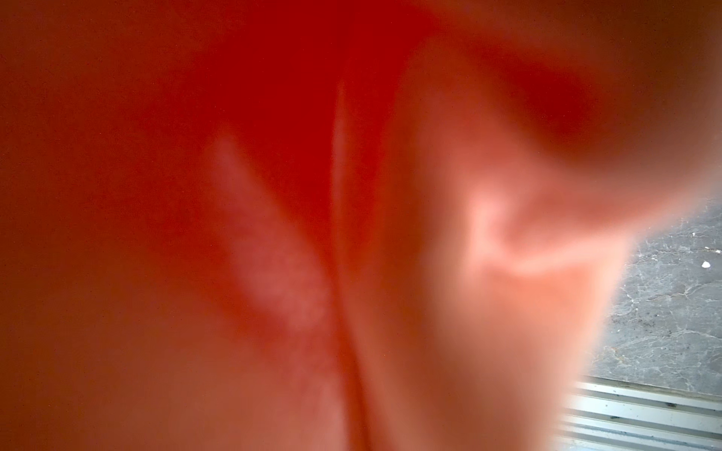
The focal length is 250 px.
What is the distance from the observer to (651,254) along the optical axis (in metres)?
0.287

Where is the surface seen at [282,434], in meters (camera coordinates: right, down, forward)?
(-0.035, 0.092, 0.114)

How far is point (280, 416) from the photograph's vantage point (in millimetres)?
117

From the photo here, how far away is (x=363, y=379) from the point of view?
0.076 metres

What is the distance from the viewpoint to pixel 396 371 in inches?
6.01

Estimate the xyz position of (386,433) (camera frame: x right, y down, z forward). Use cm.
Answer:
(1.5, 11.7, 14.6)

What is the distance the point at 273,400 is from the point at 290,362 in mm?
16

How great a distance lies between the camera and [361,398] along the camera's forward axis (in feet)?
0.231

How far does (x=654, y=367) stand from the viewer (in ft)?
1.010

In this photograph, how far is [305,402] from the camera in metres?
0.123

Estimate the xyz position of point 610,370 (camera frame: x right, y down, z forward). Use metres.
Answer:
(0.313, 0.180, 0.316)

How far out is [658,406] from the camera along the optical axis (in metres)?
0.314

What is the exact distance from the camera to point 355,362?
0.083m
